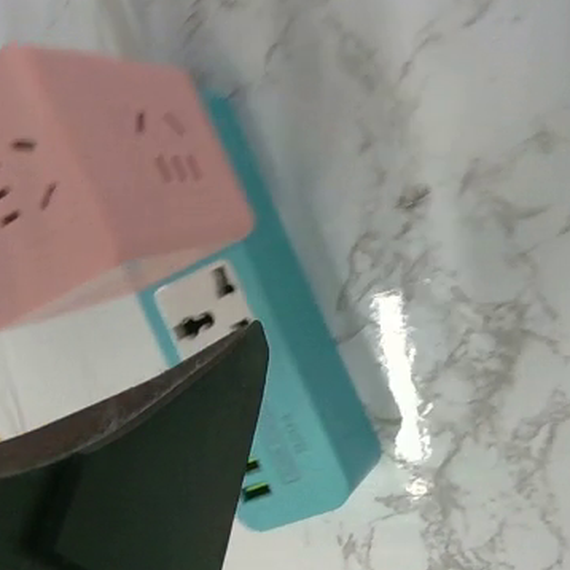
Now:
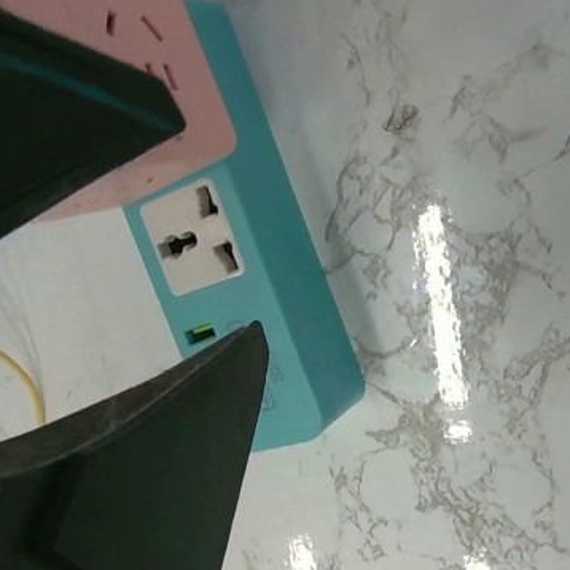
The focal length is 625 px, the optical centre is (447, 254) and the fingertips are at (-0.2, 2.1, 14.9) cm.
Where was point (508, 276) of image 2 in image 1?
[516, 343]
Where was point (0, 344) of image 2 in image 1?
out of view
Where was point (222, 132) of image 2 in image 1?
[238, 215]
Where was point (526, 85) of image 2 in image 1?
[531, 167]
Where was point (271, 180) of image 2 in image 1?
[284, 255]
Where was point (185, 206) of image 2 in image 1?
[201, 287]
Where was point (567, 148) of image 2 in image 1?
out of view
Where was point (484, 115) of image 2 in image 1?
[492, 194]
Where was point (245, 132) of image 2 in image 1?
[260, 213]
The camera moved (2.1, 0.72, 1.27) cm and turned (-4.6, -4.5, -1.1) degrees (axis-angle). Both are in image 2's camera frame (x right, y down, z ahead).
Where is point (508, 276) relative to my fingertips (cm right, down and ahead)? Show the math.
In image 1: (516, 343)
Lens distortion: small
Without the rotation = (516, 343) rotated by (4.6, 4.5, 1.1) degrees = (564, 295)
Disparity in x = 564 - 508 = 56 px
Pixels from centre = 564 - 447 = 117 px
Depth = (focal length × move right - pixels from centre × move ahead) / disparity = (625 × 2.1 - 117 × 1.27) / 56 = (1312.5 - 148.59) / 56 = 1163.91 / 56 = 20.8 cm
Right of the camera = (x - centre x) × depth / focal length = (508 - 447) × 20.8 / 625 = 2.0 cm
Down from the camera = (y - centre y) × depth / focal length = (276 - 254) × 20.8 / 625 = 0.7 cm
From the fingertips = (right, down, depth) - fingertips = (2.0, 0.7, 20.8) - (-0.2, 2.1, 14.9) = (2.2, -1.4, 5.9) cm
Would the fingertips close on that exact spot? no
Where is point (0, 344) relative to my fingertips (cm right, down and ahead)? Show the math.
In image 1: out of view, so can't triangulate
Depth by eye ≈ 29.8 cm
Right of the camera ≈ -21.6 cm
Down from the camera ≈ 4.4 cm
From the fingertips = (right, down, depth) - fingertips = (-21.6, 4.4, 29.8) - (-0.2, 2.1, 14.9) = (-21.4, 2.3, 14.9) cm
Would the fingertips close on that exact spot? no
